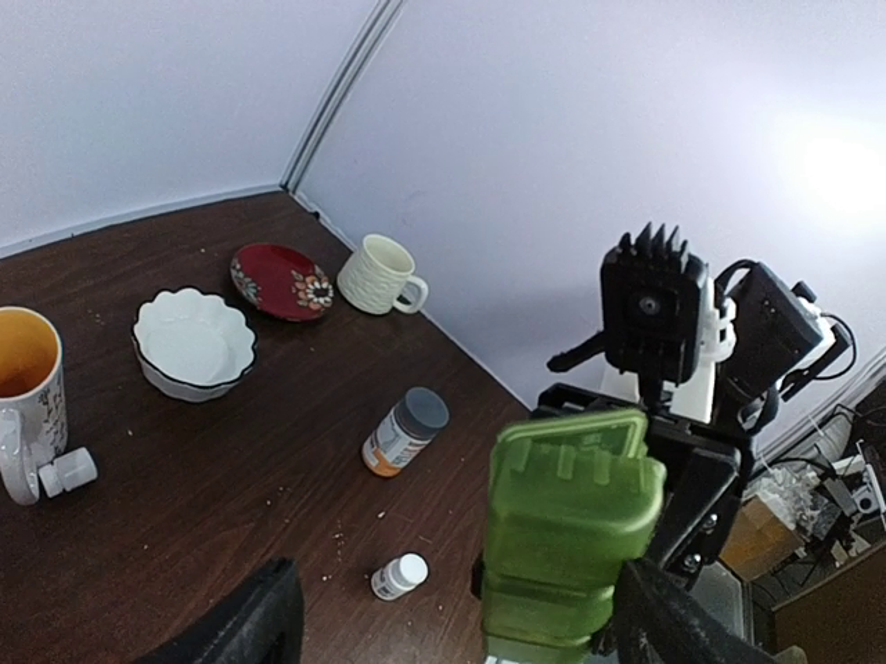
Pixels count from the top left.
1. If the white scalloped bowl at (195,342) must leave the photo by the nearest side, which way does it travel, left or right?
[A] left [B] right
A
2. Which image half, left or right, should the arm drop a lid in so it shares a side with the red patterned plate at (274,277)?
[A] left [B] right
A
